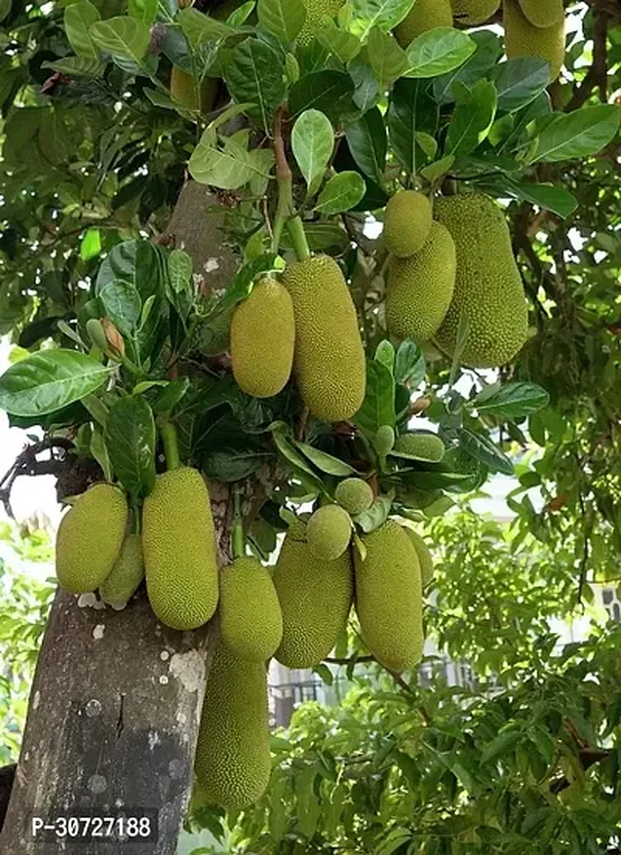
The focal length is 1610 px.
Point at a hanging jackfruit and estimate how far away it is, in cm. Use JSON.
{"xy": [180, 550], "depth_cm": 232.1}
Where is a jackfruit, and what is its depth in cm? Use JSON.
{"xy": [483, 283], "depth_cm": 266.3}
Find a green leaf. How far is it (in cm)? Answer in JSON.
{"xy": [132, 444], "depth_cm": 235.0}
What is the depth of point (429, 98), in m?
2.579
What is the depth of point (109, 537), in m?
2.323
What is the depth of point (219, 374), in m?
2.519
